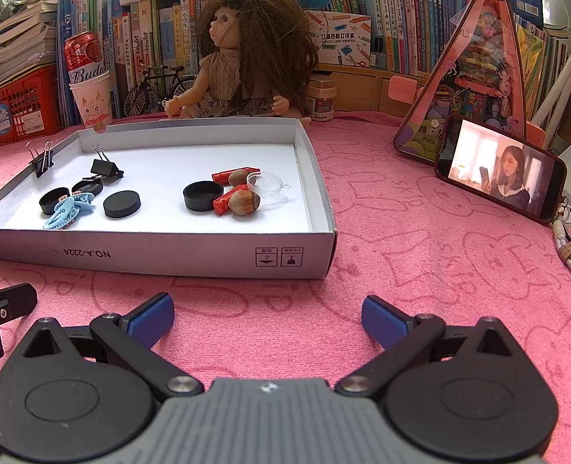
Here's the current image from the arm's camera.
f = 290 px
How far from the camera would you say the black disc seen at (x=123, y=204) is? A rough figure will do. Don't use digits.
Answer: Nine inches.
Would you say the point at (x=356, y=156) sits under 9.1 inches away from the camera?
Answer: No.
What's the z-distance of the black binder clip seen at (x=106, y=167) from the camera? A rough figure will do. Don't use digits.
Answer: Ten inches.
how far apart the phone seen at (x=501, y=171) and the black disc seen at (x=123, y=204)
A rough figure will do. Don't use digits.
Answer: Fifteen inches.
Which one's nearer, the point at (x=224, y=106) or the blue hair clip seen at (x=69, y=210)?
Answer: The blue hair clip seen at (x=69, y=210).
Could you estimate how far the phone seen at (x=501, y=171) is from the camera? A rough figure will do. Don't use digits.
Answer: Ten inches.
